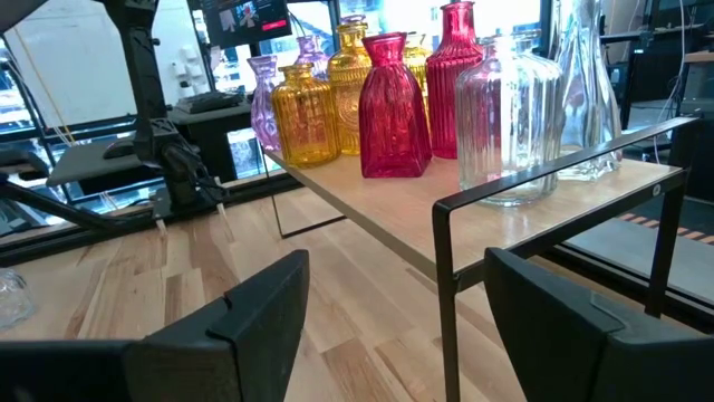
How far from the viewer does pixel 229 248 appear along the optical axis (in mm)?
551

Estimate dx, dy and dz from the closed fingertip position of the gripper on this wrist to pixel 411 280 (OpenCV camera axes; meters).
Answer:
(0.044, 0.071, 0.306)

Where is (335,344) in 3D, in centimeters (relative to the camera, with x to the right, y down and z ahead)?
(-2.7, 13.2, 33.6)

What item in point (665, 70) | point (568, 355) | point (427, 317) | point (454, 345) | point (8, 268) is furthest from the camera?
point (665, 70)

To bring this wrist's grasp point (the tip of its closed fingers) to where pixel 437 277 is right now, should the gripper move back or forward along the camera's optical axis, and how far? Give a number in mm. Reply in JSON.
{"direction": "forward", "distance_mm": 59}

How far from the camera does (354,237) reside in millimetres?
535

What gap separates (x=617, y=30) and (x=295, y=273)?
13.116 ft

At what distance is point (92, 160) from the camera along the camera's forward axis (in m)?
1.013

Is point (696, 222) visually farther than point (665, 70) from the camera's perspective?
No

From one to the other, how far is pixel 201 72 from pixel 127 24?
2.614 m

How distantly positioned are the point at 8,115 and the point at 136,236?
293.2cm

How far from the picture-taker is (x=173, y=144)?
644 mm

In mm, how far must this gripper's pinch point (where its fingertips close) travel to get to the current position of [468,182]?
145

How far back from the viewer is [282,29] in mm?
1101

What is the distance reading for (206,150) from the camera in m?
1.047

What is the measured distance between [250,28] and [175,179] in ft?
2.453

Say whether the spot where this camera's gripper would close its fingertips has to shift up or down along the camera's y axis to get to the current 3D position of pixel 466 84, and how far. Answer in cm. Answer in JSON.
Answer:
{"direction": "up", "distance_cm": 8.9}

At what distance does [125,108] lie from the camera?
2.774 meters

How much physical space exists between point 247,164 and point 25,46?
8.222ft

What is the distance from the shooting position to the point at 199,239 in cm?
59.6

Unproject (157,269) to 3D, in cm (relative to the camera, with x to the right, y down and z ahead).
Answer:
(-29.6, 9.6, 51.5)

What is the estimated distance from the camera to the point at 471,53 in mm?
298

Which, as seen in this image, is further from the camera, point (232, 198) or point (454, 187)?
point (232, 198)

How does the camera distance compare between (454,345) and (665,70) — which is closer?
(454,345)

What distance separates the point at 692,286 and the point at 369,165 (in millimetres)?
368

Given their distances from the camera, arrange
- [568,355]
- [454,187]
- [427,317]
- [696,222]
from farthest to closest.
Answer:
[696,222] > [427,317] > [454,187] > [568,355]

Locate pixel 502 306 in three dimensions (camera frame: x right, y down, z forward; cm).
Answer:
(3.6, 2.7, 9.3)
